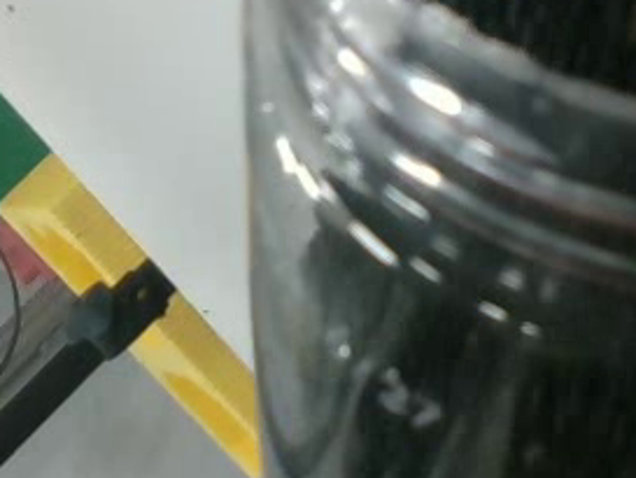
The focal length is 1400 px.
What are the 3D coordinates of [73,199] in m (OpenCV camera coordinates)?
(-0.152, -0.025, 0.874)

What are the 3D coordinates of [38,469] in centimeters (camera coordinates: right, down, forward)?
(-35.8, 29.5, 177.5)

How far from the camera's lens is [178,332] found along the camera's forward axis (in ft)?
2.934

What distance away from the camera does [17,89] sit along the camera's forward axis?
64.8 cm

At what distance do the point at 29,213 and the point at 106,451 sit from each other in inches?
31.67

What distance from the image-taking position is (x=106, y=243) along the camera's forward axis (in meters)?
0.876

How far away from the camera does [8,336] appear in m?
2.372

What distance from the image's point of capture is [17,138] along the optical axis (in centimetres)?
217.2

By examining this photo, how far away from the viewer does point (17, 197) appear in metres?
0.968

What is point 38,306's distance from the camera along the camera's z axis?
7.620 ft

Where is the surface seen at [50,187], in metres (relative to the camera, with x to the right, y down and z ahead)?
(-0.175, -0.034, 0.917)

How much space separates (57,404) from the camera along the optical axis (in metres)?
0.744

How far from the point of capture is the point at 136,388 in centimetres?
175.8
